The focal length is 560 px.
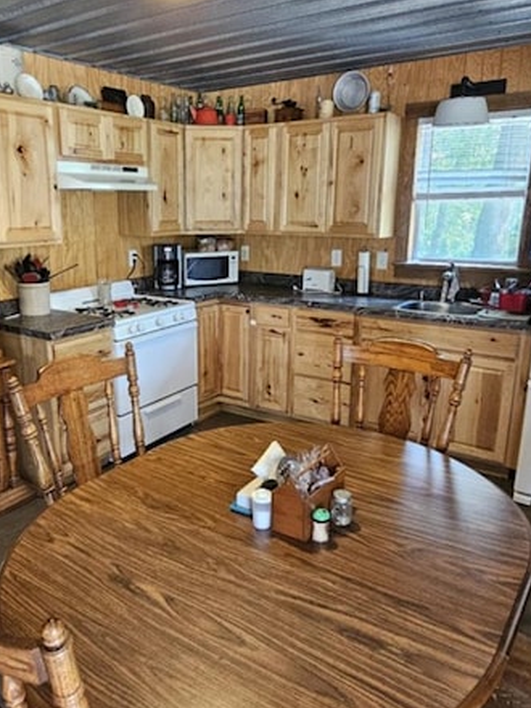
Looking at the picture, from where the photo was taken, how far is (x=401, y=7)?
106 inches

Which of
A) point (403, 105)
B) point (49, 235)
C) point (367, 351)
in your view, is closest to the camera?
point (367, 351)

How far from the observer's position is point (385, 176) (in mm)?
3763

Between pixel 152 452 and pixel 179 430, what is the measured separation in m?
2.11

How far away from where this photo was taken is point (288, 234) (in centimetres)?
420

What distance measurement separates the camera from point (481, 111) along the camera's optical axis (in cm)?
305

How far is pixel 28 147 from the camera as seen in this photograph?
9.52 ft

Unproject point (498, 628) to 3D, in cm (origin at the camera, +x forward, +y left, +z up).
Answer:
(112, -44, -52)

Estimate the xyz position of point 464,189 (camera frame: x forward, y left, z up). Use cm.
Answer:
(380, -129, 110)

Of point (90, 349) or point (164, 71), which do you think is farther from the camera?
point (164, 71)

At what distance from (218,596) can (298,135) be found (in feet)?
11.3

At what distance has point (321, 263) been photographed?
4.40 meters

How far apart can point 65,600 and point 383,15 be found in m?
2.93

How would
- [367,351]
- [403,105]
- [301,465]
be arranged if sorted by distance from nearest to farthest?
[301,465] < [367,351] < [403,105]

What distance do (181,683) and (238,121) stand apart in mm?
3988

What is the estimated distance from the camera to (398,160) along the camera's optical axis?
3901 millimetres

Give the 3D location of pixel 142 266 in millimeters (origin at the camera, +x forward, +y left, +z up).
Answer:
(4244, 982, 689)

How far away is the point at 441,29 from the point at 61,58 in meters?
2.27

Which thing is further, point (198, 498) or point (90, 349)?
point (90, 349)

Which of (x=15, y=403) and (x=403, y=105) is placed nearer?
(x=15, y=403)

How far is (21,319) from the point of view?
10.5 ft

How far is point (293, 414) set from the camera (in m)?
4.10

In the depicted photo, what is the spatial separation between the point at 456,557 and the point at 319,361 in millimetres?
2560
